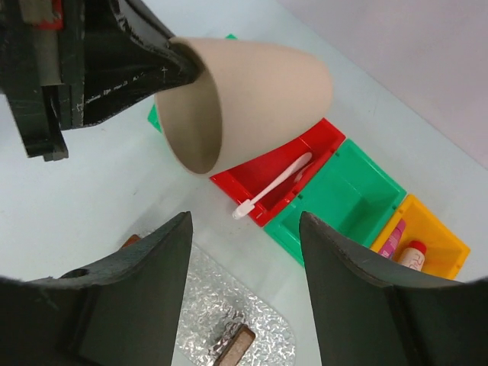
Could you estimate how far the yellow bin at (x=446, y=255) is from the fingertips of the gripper in centimeters?
42.9 centimetres

Could you estimate how far the beige cup is from the fingertips of the gripper in centimeters?
6.6 centimetres

